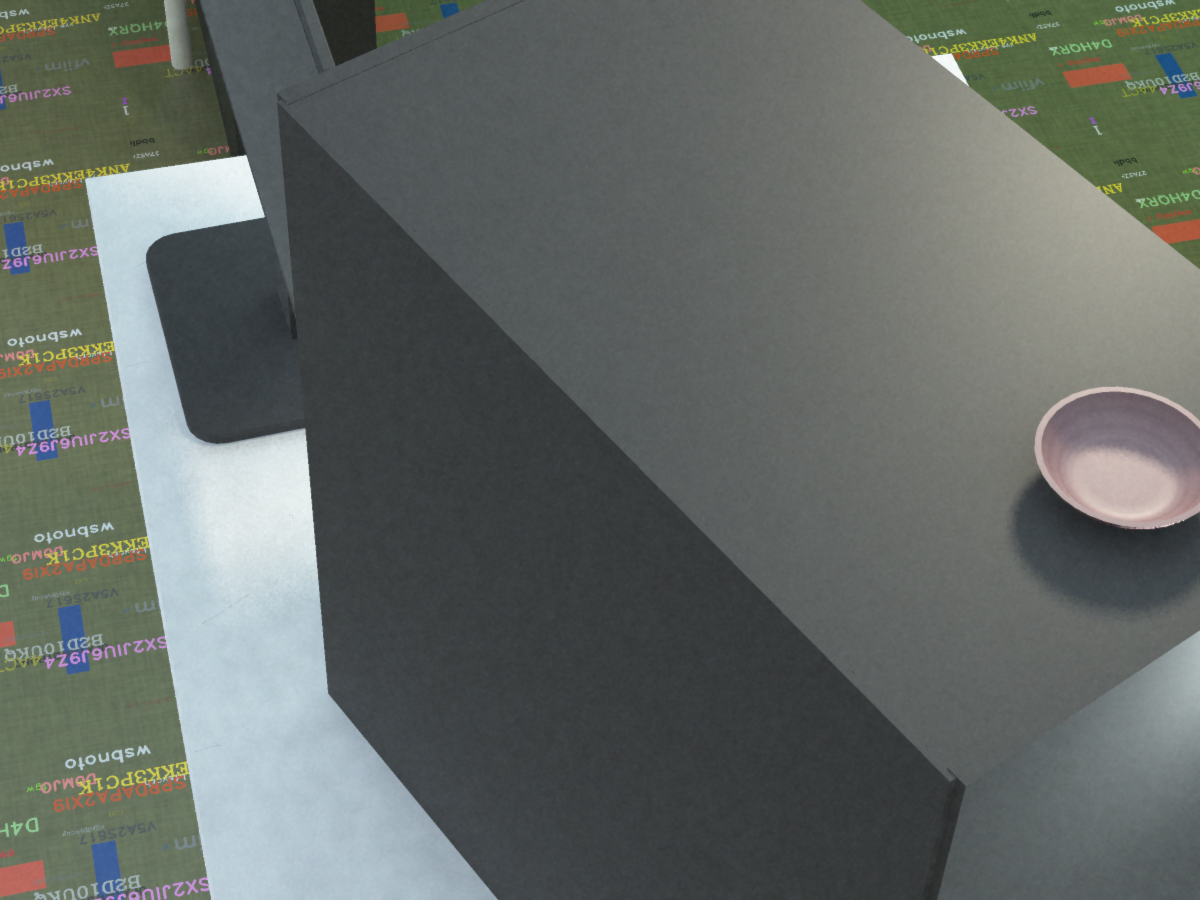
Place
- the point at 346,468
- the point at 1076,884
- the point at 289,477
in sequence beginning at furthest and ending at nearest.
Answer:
the point at 289,477, the point at 346,468, the point at 1076,884

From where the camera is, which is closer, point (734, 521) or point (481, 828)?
point (734, 521)

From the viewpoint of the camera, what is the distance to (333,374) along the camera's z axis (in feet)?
4.55

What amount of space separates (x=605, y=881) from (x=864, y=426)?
0.38m

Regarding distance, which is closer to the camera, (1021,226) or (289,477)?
(1021,226)

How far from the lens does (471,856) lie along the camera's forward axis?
1.57 m

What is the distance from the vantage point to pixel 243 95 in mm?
1757

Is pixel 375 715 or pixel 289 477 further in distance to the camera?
pixel 289 477

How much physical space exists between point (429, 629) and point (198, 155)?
1.90 meters

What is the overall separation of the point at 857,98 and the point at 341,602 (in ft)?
1.58

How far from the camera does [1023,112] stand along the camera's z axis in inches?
131.52

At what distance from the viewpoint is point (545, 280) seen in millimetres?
1197

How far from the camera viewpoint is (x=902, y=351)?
117.3 centimetres

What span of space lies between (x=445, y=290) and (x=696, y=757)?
258 millimetres

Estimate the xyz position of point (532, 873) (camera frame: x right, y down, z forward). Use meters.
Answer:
(-0.040, 0.253, 1.487)

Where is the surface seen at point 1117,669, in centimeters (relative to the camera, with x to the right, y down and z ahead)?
(21.9, 9.3, 105.3)

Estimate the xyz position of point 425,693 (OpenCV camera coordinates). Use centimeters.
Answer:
(-10.5, 14.7, 150.1)

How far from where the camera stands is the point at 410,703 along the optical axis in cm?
153.2

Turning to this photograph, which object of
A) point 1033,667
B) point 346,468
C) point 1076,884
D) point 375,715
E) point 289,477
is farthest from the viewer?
point 289,477

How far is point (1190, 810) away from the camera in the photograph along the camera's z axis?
1.23m

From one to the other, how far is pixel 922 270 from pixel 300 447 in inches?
27.98

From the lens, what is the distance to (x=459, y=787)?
1.53 meters

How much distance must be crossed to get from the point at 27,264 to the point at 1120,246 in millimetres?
2106
